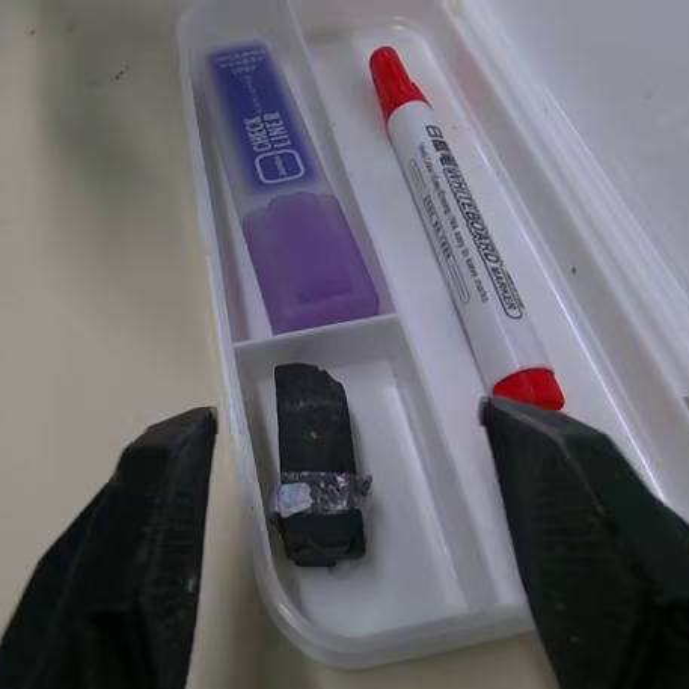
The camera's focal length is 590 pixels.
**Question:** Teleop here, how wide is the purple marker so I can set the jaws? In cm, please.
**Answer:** It measures about 2.5 cm.

